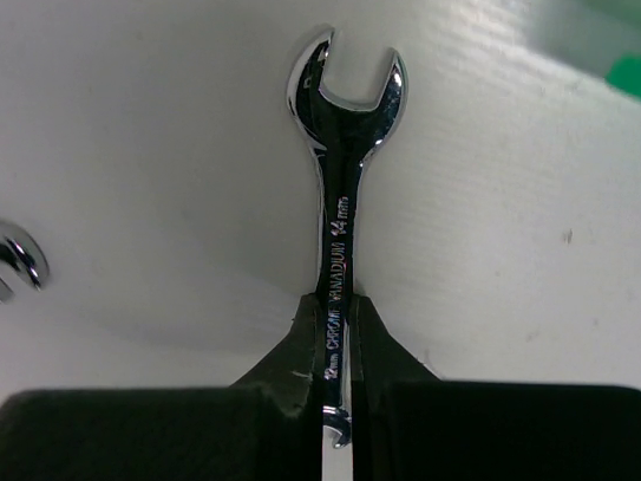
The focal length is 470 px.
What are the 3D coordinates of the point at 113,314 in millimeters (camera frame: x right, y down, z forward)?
(-69, 25, 159)

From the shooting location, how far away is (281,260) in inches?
5.60

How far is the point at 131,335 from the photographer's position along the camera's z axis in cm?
16.3

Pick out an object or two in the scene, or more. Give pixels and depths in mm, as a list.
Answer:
- silver open-end wrench [340, 171]: 122 mm

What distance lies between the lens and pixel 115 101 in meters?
0.120

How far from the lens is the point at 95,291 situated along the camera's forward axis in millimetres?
154

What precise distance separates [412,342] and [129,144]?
0.347 feet

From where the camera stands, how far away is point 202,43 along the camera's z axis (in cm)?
11.1

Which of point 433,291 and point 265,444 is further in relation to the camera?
point 433,291

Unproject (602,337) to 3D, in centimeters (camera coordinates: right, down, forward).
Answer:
(9.4, 3.2, 14.9)

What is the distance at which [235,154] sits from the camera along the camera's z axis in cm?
12.5

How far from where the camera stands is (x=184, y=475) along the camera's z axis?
1.22 inches

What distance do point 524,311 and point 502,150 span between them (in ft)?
0.185

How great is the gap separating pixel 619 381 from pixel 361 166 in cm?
12.3

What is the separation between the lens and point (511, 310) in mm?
146

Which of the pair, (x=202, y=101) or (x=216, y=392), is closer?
(x=216, y=392)

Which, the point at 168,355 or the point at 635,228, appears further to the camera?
the point at 168,355

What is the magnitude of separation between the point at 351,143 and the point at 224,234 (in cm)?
4.8
